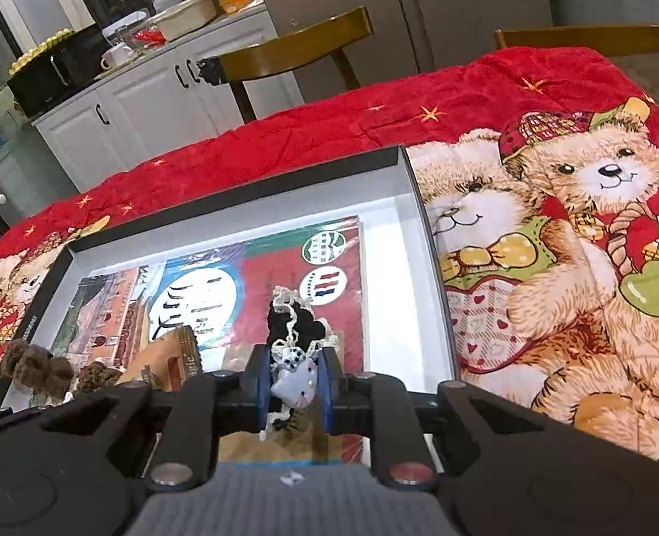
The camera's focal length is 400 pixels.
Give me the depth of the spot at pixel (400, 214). 27 cm
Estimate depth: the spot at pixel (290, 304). 16 cm
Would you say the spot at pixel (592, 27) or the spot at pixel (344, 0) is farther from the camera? The spot at pixel (344, 0)
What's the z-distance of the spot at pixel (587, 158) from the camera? 26 cm
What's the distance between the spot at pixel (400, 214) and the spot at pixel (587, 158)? 16 cm
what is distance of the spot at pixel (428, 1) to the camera 105 cm
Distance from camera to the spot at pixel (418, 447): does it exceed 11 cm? No
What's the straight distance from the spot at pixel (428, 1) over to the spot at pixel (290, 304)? 126 cm
